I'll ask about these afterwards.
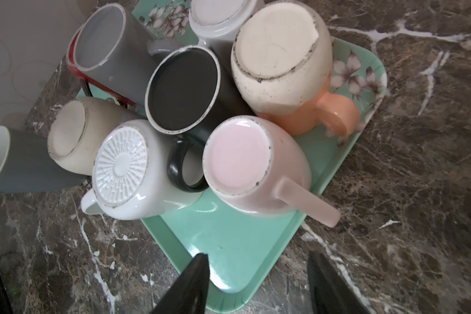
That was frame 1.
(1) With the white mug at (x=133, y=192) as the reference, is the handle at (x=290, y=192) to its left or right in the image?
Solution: Right
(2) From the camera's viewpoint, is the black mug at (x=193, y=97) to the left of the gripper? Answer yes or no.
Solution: Yes
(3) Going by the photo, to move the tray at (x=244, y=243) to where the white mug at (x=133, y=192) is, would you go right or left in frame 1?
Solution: Left
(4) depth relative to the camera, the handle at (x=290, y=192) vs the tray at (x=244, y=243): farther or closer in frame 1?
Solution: Closer
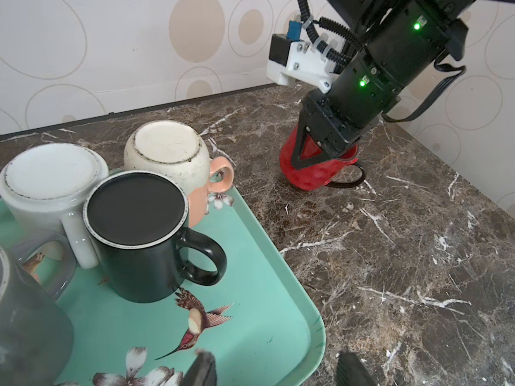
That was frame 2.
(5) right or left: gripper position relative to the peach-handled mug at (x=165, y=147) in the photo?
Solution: Right
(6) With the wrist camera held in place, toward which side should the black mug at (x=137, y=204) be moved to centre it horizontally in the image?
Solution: Right
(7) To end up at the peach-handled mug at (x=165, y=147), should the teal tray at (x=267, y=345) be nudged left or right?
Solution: Left
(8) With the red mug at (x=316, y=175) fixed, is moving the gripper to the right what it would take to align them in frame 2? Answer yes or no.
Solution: Yes
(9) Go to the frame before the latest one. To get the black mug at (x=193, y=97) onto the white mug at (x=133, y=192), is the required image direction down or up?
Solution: Down
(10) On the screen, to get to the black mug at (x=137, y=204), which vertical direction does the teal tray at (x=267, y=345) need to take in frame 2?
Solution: Up
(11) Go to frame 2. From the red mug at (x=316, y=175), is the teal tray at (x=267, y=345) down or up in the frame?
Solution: Down
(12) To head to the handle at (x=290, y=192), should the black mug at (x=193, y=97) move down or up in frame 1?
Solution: Down
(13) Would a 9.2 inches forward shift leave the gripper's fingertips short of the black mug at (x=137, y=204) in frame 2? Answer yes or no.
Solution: No
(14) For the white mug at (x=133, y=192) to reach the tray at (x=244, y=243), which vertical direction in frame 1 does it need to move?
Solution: Down
